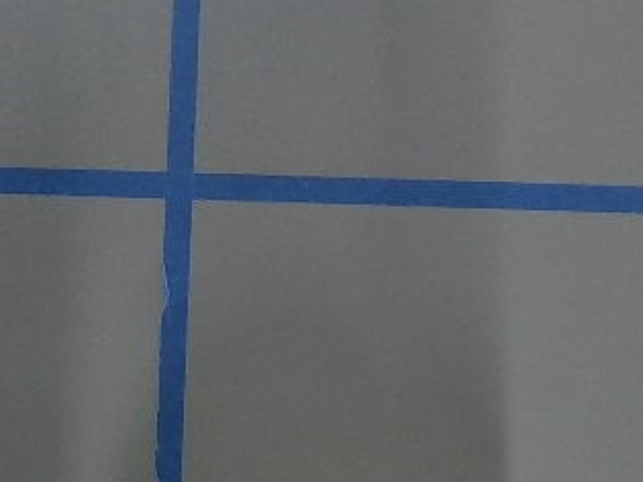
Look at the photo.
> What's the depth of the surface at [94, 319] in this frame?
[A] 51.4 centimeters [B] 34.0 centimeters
[B]
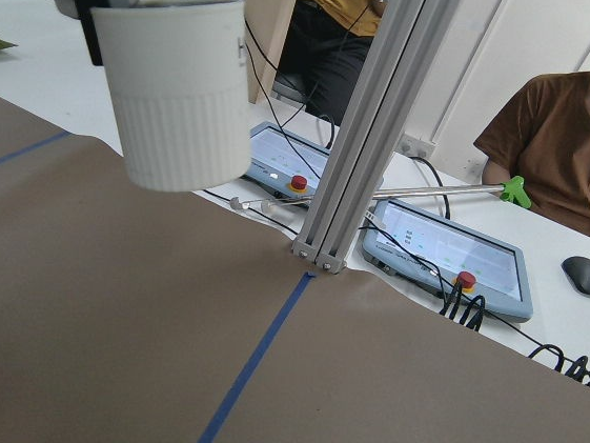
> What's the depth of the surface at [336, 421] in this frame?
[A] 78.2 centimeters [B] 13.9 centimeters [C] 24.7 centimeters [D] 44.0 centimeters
[D]
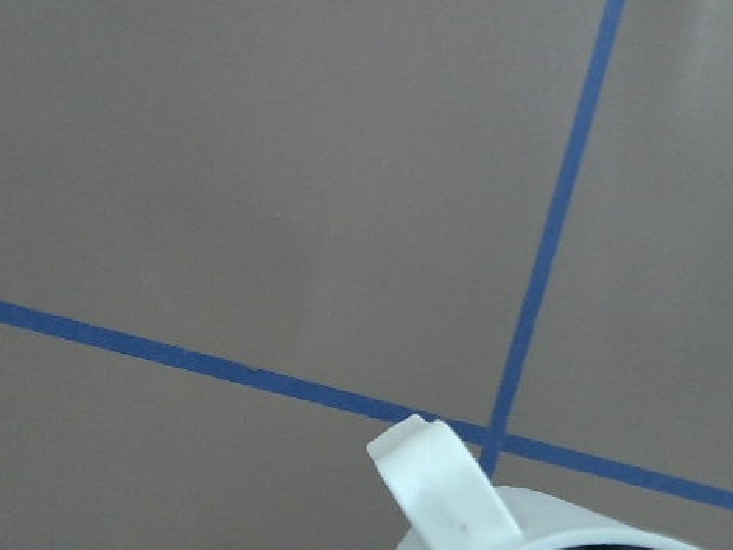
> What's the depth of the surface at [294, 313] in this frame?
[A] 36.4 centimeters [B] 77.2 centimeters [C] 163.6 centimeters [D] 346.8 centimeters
[A]
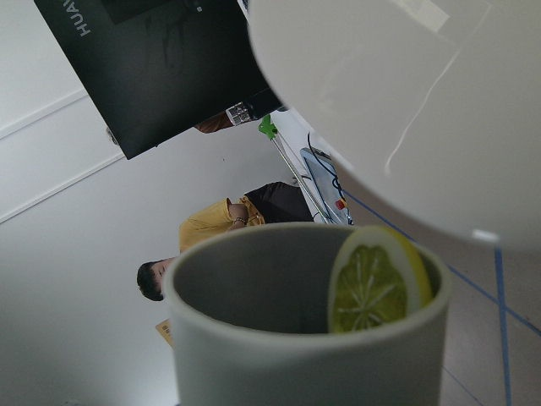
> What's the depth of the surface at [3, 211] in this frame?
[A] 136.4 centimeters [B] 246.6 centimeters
[B]
